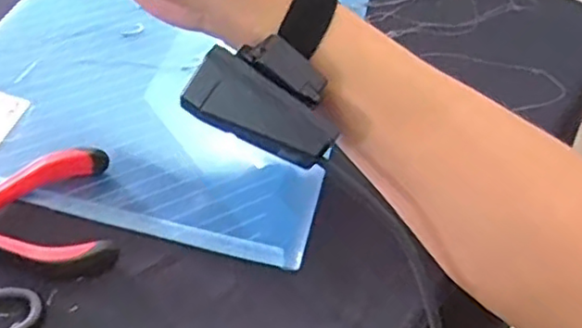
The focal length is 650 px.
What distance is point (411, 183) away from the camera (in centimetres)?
32.0

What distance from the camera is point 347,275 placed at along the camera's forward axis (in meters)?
0.33

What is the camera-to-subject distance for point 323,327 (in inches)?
12.58

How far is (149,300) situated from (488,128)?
0.18m

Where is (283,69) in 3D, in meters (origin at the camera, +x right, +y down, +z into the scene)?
(-0.004, -0.042, 0.292)

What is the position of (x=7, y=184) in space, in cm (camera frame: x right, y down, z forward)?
(-14.7, 1.1, 33.5)

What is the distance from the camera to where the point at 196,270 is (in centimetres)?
33.0

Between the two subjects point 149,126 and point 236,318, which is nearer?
point 236,318

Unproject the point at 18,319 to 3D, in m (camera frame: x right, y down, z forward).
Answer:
(-0.125, 0.071, 0.301)

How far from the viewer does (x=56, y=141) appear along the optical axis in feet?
1.23

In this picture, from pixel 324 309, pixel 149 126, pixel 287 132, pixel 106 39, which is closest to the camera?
pixel 287 132

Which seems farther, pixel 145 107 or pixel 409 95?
pixel 145 107

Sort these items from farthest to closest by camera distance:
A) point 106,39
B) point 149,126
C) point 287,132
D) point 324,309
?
1. point 106,39
2. point 149,126
3. point 324,309
4. point 287,132

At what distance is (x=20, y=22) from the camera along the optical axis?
0.43 metres

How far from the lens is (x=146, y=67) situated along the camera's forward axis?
419mm

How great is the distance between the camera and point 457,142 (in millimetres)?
313

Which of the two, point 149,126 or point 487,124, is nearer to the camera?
point 487,124

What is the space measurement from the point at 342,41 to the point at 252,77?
49mm

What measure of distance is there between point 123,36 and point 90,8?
38 millimetres

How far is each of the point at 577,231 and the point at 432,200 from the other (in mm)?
65

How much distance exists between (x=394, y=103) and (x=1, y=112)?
0.23m

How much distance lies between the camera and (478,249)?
0.32 meters
